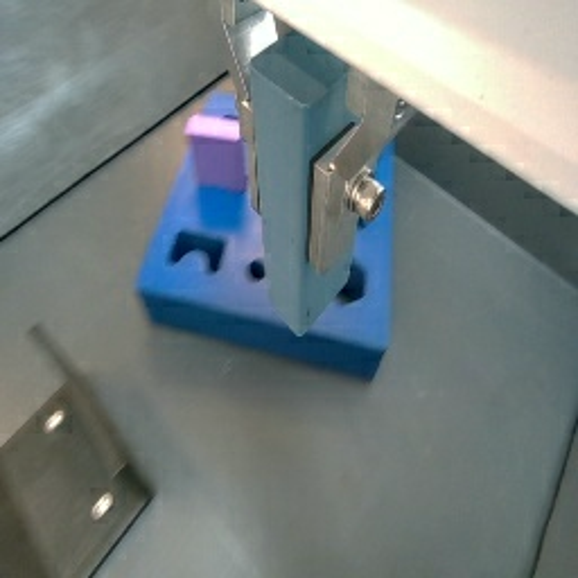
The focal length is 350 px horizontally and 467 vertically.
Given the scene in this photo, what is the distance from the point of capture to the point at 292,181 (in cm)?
12.4

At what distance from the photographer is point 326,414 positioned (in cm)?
32.3

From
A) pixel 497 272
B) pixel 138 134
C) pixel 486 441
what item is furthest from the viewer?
pixel 138 134

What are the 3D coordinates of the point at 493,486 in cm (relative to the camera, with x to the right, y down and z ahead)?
(18.1, 12.7, 29.9)

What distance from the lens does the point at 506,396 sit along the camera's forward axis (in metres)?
0.33

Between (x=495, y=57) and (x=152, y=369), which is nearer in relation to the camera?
(x=495, y=57)

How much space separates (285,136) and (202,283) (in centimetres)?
22.1

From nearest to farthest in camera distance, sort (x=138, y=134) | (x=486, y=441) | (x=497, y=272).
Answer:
(x=486, y=441), (x=497, y=272), (x=138, y=134)

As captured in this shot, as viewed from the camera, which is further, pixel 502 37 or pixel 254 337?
pixel 254 337

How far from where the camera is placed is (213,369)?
1.115ft

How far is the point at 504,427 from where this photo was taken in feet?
1.05

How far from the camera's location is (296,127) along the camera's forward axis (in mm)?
110

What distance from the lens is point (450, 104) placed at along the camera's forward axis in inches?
2.69

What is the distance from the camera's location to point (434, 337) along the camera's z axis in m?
0.36

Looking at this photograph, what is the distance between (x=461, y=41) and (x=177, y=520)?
0.30 m

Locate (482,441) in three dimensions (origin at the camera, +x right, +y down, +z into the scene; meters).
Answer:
(0.180, 0.103, 0.315)

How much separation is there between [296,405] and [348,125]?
240mm

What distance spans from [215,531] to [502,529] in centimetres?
23.4

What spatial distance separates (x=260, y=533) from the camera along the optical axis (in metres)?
0.28

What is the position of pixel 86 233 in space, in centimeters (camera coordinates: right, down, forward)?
(-22.7, -4.8, 40.6)

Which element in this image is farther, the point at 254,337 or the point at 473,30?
the point at 254,337

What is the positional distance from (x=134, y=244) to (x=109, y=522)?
0.716 ft

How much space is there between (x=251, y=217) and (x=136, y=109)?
0.24 meters
